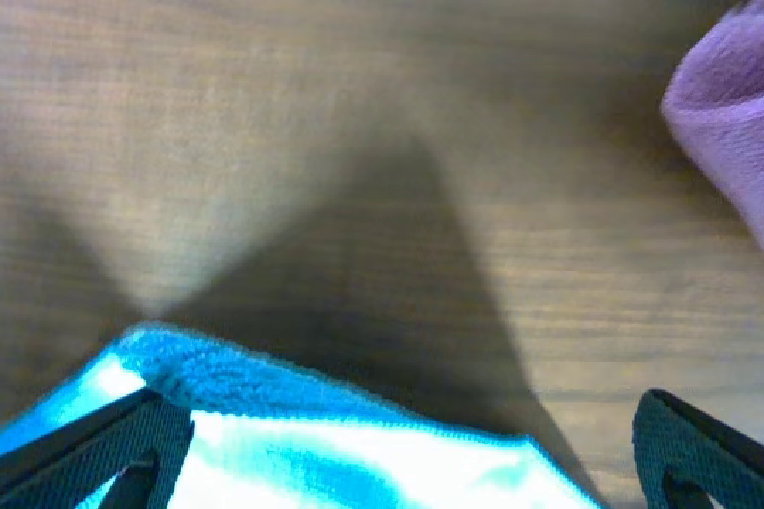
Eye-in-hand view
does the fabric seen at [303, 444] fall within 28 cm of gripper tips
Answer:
Yes
